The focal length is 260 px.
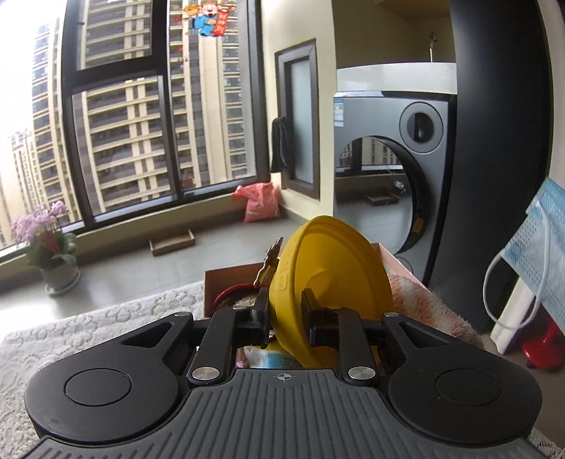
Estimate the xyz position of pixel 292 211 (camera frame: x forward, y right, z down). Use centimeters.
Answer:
(183.6, 6.2, -14.3)

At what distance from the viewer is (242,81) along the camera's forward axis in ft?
5.528

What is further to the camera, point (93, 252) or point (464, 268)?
point (93, 252)

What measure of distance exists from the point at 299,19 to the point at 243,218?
4.607ft

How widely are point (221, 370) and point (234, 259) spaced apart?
139.2 centimetres

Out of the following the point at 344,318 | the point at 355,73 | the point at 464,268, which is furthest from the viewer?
the point at 355,73

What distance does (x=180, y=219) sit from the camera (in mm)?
1698

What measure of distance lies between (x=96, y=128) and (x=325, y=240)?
176.4 centimetres

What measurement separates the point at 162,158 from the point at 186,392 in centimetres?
180.8

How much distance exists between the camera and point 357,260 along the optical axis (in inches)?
6.49

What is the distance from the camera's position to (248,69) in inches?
64.68

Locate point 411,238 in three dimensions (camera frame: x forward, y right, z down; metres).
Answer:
(0.929, 0.491, 0.025)

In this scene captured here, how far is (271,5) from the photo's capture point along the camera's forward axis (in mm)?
1307

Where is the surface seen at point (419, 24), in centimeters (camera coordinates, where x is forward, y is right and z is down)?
(108.0, 84.3, -128.4)

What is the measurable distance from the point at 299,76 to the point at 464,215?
1210 millimetres

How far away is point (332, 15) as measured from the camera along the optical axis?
962 millimetres

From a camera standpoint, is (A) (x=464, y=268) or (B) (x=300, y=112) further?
(B) (x=300, y=112)

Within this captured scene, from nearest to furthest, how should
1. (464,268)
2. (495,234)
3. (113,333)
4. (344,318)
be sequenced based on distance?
(344,318) < (113,333) < (495,234) < (464,268)

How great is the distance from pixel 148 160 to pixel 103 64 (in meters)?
0.746

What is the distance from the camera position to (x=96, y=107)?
1.209 metres

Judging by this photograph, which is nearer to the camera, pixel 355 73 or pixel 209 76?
pixel 355 73

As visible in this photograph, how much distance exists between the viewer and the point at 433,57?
3.463ft

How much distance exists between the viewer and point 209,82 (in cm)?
155.9
